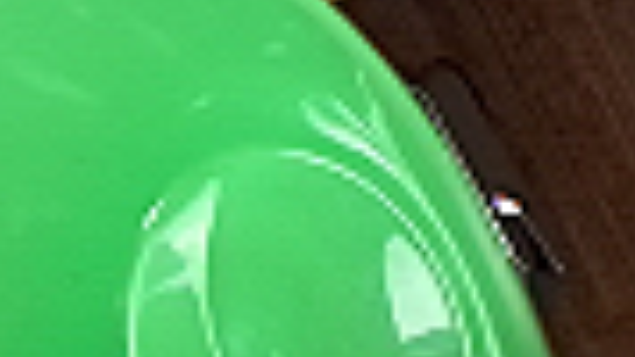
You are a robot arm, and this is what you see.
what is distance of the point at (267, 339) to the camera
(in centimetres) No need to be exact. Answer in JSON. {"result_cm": 19}
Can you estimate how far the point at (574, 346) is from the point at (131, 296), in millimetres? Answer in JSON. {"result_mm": 924}
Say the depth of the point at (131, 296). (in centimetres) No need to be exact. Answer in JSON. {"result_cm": 21}
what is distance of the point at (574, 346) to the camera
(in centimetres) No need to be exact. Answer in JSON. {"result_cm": 97}
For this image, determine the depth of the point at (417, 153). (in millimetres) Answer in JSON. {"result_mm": 113}
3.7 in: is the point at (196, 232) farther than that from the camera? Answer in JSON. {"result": true}
